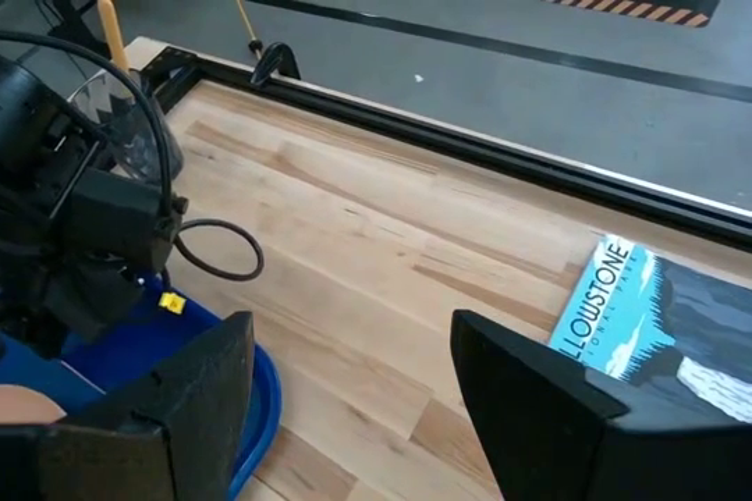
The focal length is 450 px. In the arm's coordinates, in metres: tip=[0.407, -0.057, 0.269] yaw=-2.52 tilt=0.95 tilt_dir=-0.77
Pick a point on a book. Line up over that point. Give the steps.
Book: pixel (639, 324)
Where the gripper would land: (420, 472)
Error right in the image ≈ 0.183 m
Error up in the image ≈ 0.101 m
Image right, in the arm's axes = (cos(yaw), sin(yaw)) = (cos(-2.52), sin(-2.52)) = (-0.813, -0.582)
Image up, in the arm's axes = (-sin(yaw), cos(yaw)) = (0.582, -0.813)
Move = error right × image right + error up × image up = 0.183 × (-0.813, -0.582) + 0.101 × (0.582, -0.813) = (-0.090, -0.189) m
Target = tip + move = (0.407, -0.057) + (-0.090, -0.189) = (0.317, -0.246) m
Length of the move = √((-0.090)² + (-0.189)²) = 0.209 m
Already lined up (within 0.02 m)? 0.209 ≥ 0.02, so no
